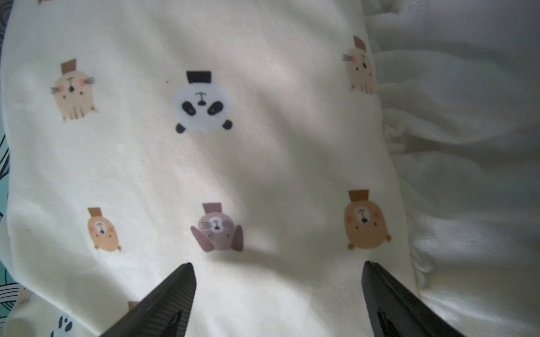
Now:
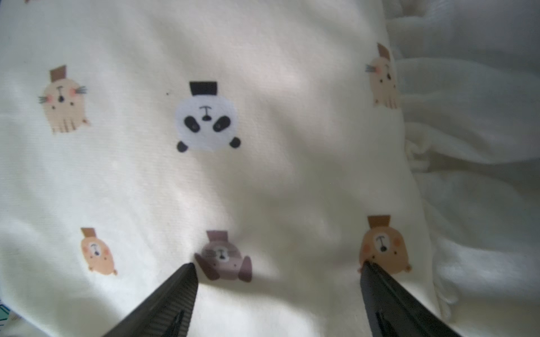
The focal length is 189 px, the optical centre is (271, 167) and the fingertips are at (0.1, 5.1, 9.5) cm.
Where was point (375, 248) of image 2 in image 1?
[357, 220]
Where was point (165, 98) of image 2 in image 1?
[165, 86]
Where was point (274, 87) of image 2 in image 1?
[262, 75]
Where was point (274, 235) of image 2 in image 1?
[264, 208]
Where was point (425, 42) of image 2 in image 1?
[401, 37]
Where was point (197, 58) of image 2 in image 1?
[193, 50]
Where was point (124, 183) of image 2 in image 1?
[129, 163]
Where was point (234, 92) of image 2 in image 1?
[226, 80]
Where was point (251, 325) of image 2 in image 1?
[243, 292]
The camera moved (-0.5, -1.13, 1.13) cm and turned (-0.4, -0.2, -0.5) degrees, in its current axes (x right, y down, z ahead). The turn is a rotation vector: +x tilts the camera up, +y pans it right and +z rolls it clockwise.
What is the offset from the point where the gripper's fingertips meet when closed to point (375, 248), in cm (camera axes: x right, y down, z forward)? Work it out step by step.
Same point in image 1: (357, 220)
Lens distortion: small
Corrected for the turn = (357, 220) rotated by (0.4, 0.2, 0.5) degrees = (357, 219)
Shift in y = 219 - 248 = -29 px
Pixels from centre = 219 - 167 = 52 px
Depth = (focal length * move down - pixels from centre * move ahead) / shift = (189 * (-1.13) - 52 * 1.13) / (-29) = (-213.57 - 58.76) / (-29) = -272.33 / (-29) = 9.4 cm
Right of the camera: about 5.2 cm
Down from the camera: about 3.8 cm
Offset = (right, down, depth) - fingertips = (5.2, 3.8, 9.4) - (0.1, 5.1, 9.5) = (5.1, -1.3, -0.1) cm
Between the fingers? no
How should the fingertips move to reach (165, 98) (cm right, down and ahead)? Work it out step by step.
Same point in image 1: (165, 86)
Lens distortion: small
Corrected for the turn = (165, 86) rotated by (0.4, 0.2, 0.5) degrees = (166, 84)
Shift in y = 84 - 98 = -14 px
Pixels from centre = 84 - 167 = -83 px
Depth = (focal length * move down - pixels from centre * move ahead) / shift = (189 * (-1.13) - (-83) * 1.13) / (-14) = (-213.57 - (-93.79)) / (-14) = -119.78 / (-14) = 8.6 cm
Right of the camera: about -4.8 cm
Down from the camera: about -2.9 cm
Offset = (right, down, depth) - fingertips = (-4.8, -2.9, 8.6) - (0.1, 5.1, 9.5) = (-4.9, -8.0, -0.9) cm
Between the fingers? no
